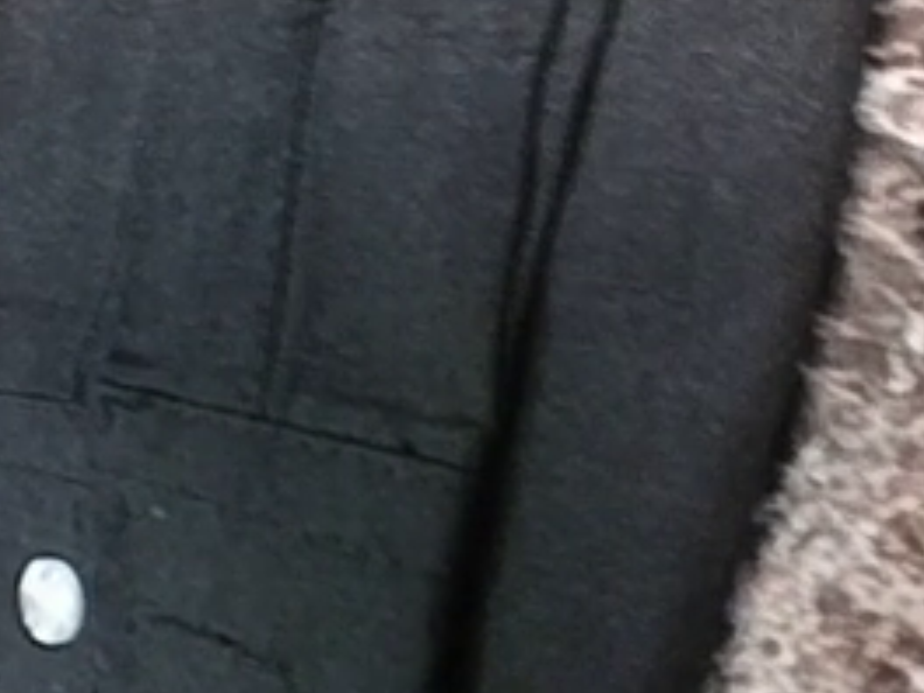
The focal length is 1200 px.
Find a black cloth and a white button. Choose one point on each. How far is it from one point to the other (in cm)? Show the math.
Black cloth: at (257, 166), depth ≈ 13.2 cm
White button: at (54, 603), depth ≈ 15.9 cm
Offset in the image plane ≈ 6.0 cm
Depth offset = 15.9 - 13.2 = 2.7 cm
Straight-line distance = √(offset in the image plane² + depth offset²) = √(6.0² + 2.7²) = 6.6 cm
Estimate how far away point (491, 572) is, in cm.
12.0
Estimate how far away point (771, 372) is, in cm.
10.2
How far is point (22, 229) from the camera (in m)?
0.160
